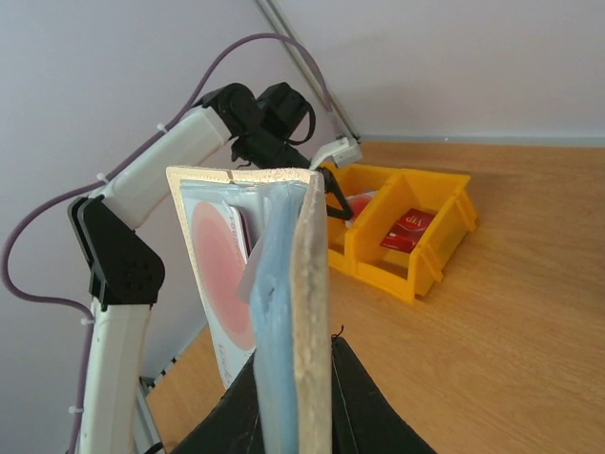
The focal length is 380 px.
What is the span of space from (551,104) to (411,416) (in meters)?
0.459

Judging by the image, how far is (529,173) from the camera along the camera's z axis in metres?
0.540

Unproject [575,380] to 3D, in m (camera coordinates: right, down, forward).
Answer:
(0.256, 0.144, 0.350)

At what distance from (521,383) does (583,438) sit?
0.200ft

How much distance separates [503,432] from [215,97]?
19.21 inches

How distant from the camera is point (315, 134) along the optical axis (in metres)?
0.883

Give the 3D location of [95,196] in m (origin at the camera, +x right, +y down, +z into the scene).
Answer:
(-0.229, -0.034, 0.412)

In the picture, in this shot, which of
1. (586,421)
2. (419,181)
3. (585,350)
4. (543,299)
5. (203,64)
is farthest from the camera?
(203,64)

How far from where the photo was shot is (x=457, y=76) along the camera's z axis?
59.1 cm

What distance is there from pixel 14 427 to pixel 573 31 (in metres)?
1.030

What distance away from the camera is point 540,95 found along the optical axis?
523 millimetres

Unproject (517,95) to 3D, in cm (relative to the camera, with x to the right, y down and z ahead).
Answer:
(31.7, -19.3, 54.7)

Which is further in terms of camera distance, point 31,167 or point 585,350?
point 31,167

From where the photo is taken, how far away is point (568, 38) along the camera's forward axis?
44.5 cm

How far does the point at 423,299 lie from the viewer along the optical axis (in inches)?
19.73

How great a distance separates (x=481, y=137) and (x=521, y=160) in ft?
0.338

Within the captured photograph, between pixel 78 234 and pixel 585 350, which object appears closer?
pixel 585 350

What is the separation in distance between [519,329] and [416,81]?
446mm

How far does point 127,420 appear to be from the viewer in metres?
0.434

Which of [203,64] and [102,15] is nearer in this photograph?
[102,15]

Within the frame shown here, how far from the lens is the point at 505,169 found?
0.570 m

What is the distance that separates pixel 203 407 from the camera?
595mm

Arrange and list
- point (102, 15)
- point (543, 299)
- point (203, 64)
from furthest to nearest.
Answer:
point (203, 64) > point (102, 15) > point (543, 299)
